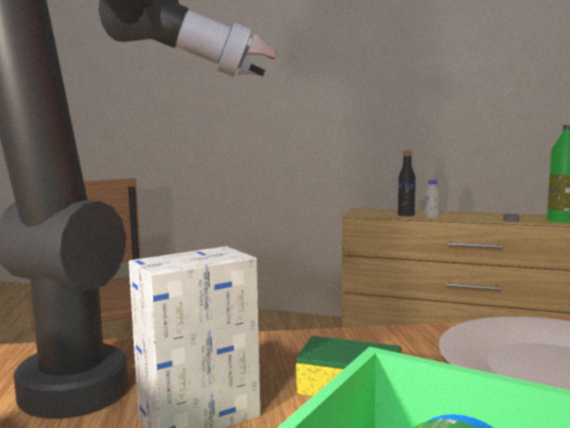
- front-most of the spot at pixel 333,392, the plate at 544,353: The spot at pixel 333,392.
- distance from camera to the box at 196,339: 0.49 m.
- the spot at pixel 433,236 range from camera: 1.95 m.
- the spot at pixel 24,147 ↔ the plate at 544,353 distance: 0.61 m.
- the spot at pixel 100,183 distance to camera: 2.09 m.
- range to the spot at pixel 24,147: 0.50 m.
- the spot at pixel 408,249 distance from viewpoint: 1.98 m.
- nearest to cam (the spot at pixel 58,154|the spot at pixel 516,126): The spot at pixel 58,154.
